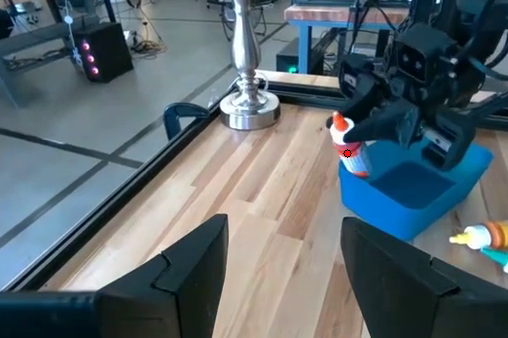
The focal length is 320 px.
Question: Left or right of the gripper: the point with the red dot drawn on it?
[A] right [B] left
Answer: [A]

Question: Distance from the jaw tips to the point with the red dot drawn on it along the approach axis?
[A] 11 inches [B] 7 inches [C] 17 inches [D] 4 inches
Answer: [A]

